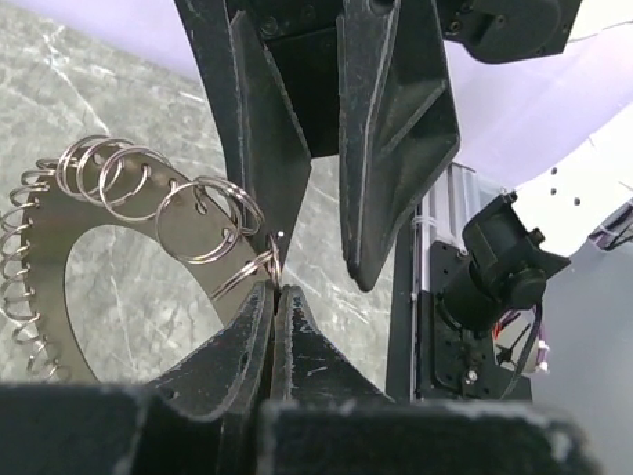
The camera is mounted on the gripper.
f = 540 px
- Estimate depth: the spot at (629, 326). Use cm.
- 69.7 cm
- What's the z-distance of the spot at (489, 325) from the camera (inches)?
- 21.8 in
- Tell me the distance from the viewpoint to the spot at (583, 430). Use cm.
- 55.0 cm
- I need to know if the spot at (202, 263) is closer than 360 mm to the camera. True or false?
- true
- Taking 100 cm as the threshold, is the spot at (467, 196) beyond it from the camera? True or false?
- false
